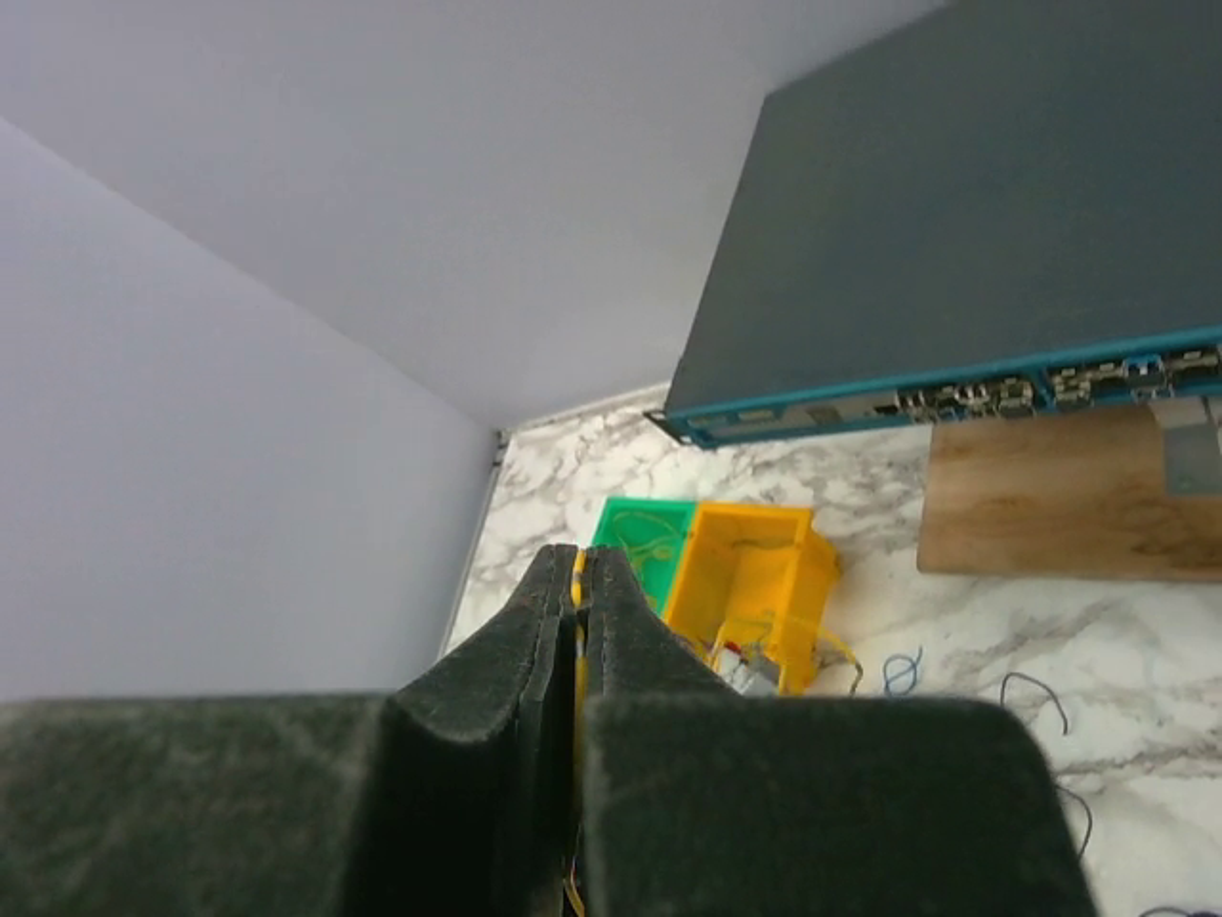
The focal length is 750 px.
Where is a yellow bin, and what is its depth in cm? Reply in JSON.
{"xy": [757, 574], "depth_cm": 72.3}
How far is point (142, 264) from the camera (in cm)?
82.6
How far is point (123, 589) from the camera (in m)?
0.77
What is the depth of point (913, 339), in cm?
36.2
